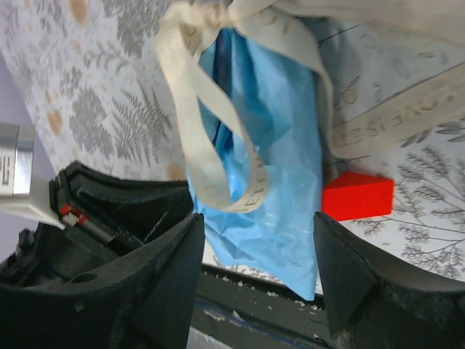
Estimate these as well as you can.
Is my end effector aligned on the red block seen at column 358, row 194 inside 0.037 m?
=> no
